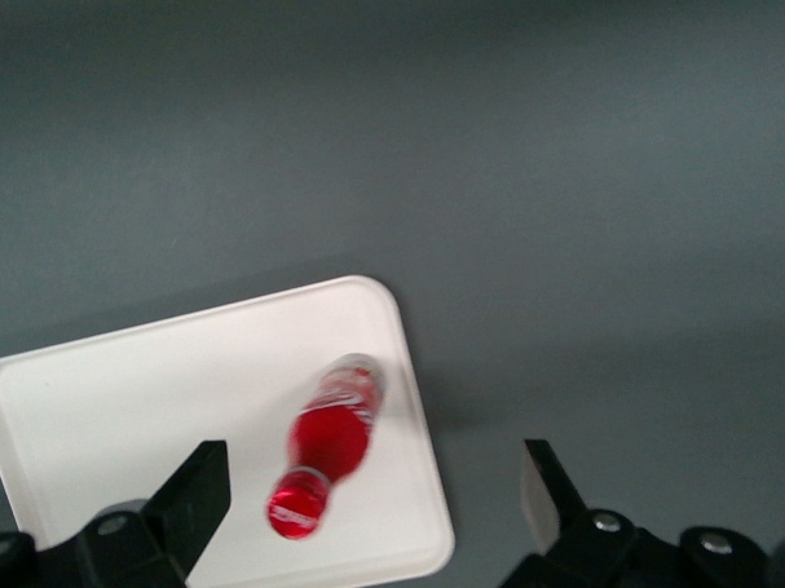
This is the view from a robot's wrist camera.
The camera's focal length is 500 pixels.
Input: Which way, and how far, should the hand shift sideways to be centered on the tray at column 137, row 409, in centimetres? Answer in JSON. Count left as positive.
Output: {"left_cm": 21.7}
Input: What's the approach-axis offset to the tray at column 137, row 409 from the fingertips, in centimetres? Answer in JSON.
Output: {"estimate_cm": 25.7}
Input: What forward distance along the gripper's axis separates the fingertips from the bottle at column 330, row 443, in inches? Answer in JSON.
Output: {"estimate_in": 4.3}
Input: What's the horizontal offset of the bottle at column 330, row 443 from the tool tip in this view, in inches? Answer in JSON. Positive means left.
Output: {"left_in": 1.2}
